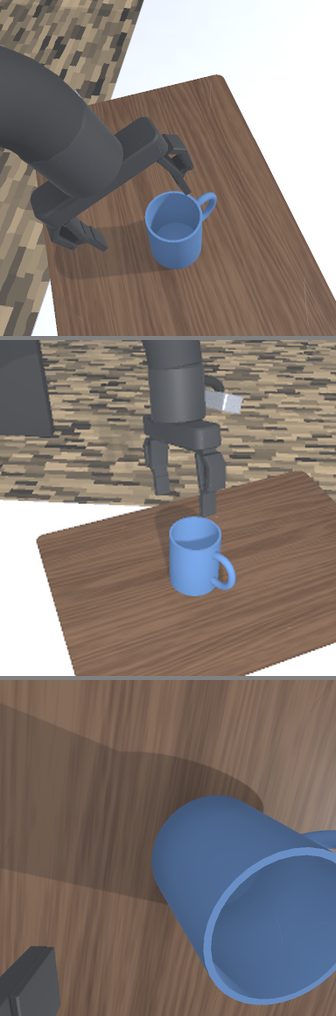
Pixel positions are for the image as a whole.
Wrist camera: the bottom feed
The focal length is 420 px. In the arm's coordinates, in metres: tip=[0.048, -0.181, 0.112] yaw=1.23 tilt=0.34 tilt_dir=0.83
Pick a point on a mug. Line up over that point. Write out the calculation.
Mug: at (274, 906)
Where the gripper would land: (150, 854)
Offset right in the image ≈ 0.060 m
Offset up in the image ≈ -0.025 m
Image right, in the arm's axes = (cos(yaw), sin(yaw)) = (cos(1.23), sin(1.23)) = (0.334, 0.942)
Image up, in the arm's axes = (-sin(yaw), cos(yaw)) = (-0.942, 0.334)
Move = offset right * image right + offset up * image up = 0.060 * (0.334, 0.942) + (-0.025) * (-0.942, 0.334) = (0.044, 0.048) m
Target = tip + move = (0.048, -0.181) + (0.044, 0.048) = (0.092, -0.133) m
Distance to move = sqrt(0.044^2 + 0.048^2) = 0.065 m
Lined up before moving (within 0.02 m)? 0.065 >= 0.02, so no
